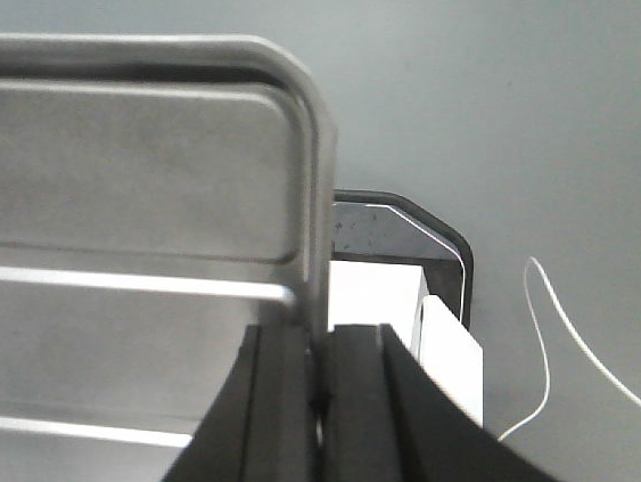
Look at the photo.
From the viewpoint of this photo, pixel (148, 220) is 125 mm away.
Of the two, pixel (237, 243) and pixel (337, 411), the one nearest the camera is pixel (337, 411).
Looking at pixel (491, 222) and pixel (188, 219), what sits nearer the lens is pixel (188, 219).
